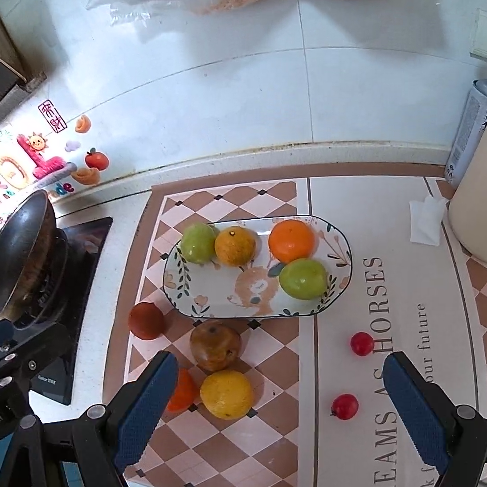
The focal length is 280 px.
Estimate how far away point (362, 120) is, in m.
0.407
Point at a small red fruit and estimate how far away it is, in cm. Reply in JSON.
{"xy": [344, 407], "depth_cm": 29.1}
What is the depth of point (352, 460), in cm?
27.8
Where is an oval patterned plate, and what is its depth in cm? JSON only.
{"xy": [210, 290], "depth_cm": 39.8}
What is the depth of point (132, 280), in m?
0.437
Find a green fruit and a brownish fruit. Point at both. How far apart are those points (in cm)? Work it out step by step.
Green fruit: pixel (302, 280), depth ≈ 33.6 cm
Brownish fruit: pixel (215, 344), depth ≈ 30.9 cm
Gap across the image ≈ 12.7 cm
Depth gap = 33.6 - 30.9 = 2.7 cm
Total distance = √(gap across the image² + depth gap²) = √(12.7² + 2.7²) = 13.0 cm
